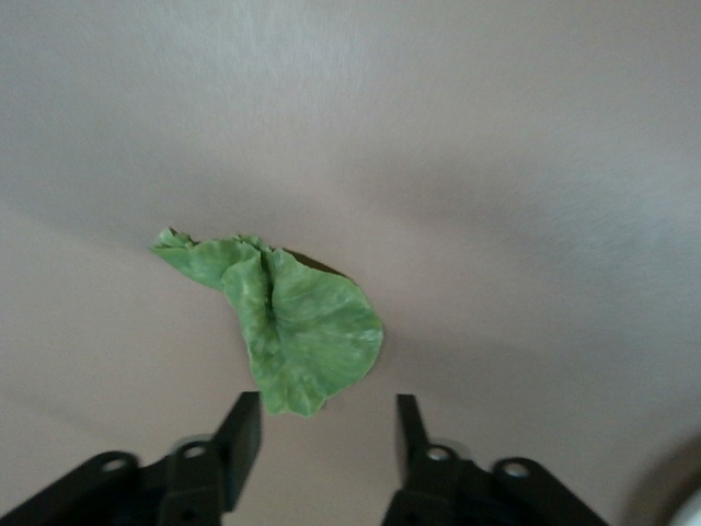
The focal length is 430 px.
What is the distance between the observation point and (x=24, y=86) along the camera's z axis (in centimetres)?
23.6

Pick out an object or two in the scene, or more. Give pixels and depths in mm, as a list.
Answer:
- lettuce (295, 328): 258 mm

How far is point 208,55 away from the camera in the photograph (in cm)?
22.1

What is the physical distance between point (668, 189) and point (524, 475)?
192 mm

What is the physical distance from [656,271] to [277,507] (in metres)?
0.301

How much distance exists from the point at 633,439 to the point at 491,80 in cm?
23.9

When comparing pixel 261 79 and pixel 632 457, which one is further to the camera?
pixel 632 457

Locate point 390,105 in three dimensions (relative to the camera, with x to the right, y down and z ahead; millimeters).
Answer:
(19, -84, 221)

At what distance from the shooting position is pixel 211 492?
96 millimetres

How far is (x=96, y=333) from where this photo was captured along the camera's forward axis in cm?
28.5

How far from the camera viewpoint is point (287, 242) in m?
0.251

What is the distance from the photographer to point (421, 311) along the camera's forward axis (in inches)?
10.09

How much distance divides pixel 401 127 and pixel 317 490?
257mm

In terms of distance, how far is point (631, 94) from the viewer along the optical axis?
208 mm

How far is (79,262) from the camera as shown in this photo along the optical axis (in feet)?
0.880

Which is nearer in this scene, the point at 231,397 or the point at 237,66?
the point at 237,66

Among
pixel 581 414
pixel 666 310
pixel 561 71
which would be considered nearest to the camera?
pixel 561 71

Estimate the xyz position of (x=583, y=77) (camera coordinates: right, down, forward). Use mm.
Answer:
(113, -94, 207)
